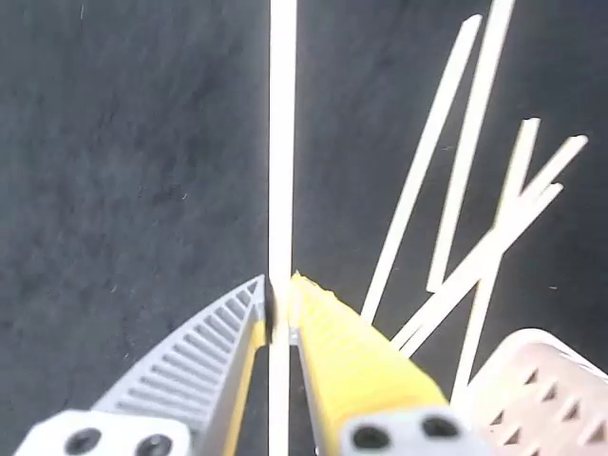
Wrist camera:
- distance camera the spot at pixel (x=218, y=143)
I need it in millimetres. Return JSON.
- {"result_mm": 225}
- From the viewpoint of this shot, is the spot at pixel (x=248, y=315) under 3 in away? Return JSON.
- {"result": false}
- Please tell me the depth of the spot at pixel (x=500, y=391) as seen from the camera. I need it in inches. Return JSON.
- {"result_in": 9.3}
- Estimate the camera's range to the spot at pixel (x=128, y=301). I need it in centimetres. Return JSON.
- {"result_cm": 23.5}
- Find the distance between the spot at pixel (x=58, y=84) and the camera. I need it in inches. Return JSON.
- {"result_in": 8.6}
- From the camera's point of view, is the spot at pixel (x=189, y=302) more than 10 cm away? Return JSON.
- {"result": true}
